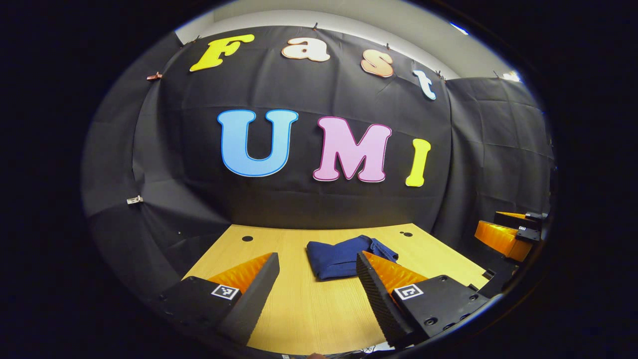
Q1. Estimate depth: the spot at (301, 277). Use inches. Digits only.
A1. 18.2

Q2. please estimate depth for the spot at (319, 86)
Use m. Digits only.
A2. 0.585

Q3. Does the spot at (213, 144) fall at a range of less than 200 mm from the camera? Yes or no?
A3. no

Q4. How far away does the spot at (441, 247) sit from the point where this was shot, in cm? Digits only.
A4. 61.5

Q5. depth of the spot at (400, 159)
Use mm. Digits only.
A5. 721

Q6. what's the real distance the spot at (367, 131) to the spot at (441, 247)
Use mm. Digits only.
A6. 809

